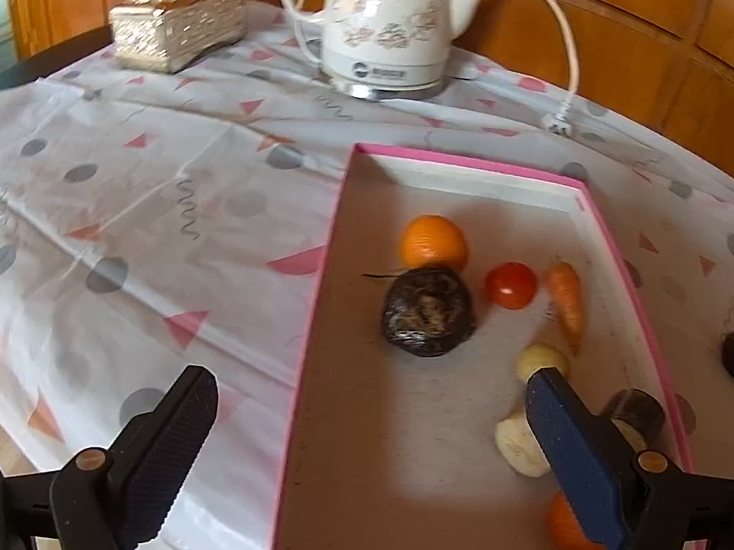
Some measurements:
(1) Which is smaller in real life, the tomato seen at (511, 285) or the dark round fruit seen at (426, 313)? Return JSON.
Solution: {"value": "tomato"}
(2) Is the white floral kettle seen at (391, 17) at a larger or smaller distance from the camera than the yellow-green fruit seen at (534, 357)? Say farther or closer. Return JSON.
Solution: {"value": "farther"}
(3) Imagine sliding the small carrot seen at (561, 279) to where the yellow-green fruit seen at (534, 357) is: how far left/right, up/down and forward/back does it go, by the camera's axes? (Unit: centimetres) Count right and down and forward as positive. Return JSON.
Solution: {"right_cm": -3.5, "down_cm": 3.5, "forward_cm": -4.6}
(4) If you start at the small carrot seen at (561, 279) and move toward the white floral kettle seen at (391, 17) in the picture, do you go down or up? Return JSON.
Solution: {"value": "up"}
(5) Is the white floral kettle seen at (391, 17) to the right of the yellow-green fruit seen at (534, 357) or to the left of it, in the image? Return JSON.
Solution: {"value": "left"}
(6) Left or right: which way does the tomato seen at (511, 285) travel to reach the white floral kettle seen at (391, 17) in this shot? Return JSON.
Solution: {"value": "left"}
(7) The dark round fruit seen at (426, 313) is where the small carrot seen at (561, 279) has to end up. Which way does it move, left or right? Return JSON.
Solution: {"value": "left"}
